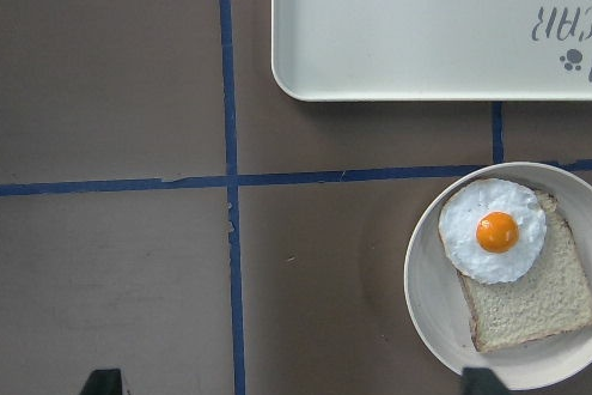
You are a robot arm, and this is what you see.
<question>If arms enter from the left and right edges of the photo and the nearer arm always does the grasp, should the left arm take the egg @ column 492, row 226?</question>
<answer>no</answer>
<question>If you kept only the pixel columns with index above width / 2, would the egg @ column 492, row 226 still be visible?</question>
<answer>yes</answer>
